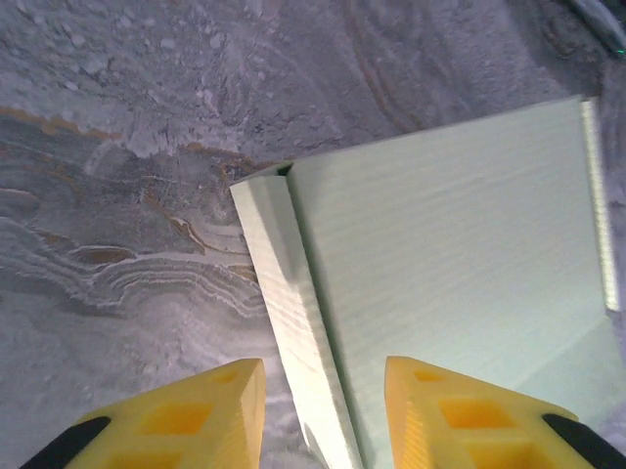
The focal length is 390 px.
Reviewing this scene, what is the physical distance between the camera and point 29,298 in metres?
0.106

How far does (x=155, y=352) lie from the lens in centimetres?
12.2

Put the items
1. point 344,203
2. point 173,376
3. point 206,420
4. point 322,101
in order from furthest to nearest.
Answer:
point 322,101 → point 173,376 → point 344,203 → point 206,420

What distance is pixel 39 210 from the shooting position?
4.19 inches

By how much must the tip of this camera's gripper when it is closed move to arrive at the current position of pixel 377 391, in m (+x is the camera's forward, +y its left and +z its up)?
(0.020, -0.016, -0.011)

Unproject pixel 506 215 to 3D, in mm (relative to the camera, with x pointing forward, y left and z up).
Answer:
(139, -69, 7)

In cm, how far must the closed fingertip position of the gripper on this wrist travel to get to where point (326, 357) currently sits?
1.2

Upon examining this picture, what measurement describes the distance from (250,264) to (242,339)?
0.027 m

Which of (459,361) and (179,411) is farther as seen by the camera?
(459,361)

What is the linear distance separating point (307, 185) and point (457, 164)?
0.056 meters

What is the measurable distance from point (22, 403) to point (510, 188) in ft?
0.555

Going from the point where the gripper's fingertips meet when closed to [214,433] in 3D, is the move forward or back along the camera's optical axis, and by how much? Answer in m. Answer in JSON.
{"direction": "back", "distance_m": 0.034}

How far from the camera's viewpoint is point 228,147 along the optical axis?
0.431 feet

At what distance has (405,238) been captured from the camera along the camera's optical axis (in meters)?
0.116

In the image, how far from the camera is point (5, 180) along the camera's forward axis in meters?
0.102

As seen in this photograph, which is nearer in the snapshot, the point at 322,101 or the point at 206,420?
the point at 206,420

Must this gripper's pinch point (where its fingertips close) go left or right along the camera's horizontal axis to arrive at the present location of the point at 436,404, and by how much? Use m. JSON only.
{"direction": "right", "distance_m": 0.020}

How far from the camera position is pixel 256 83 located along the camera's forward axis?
135 millimetres

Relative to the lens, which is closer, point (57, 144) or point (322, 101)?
point (57, 144)

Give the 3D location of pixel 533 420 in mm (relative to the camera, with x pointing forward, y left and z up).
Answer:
(61, -34, -30)

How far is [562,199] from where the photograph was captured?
15.6cm

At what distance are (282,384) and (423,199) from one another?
8.5 cm

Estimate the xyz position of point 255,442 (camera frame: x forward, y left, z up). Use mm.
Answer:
(84, 14, -46)

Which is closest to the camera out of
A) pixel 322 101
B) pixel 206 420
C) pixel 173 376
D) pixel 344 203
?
pixel 206 420

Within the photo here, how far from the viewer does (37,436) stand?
0.355 feet

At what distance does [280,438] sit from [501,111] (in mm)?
187

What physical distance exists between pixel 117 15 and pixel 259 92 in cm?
4.8
